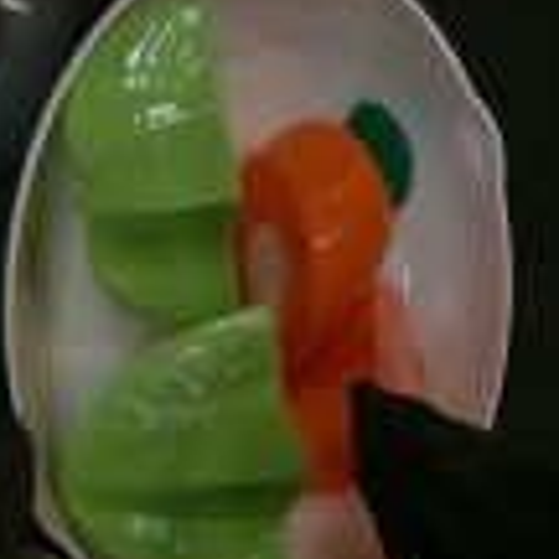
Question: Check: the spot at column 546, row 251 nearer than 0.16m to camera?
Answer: No

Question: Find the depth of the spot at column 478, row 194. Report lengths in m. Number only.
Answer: 0.191

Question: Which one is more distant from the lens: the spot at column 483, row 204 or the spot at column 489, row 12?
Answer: spot at column 489, row 12

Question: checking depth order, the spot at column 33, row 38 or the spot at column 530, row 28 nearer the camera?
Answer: spot at column 33, row 38

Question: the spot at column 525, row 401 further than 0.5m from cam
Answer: No

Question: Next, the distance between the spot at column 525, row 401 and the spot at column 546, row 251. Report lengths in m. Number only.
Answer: 0.034

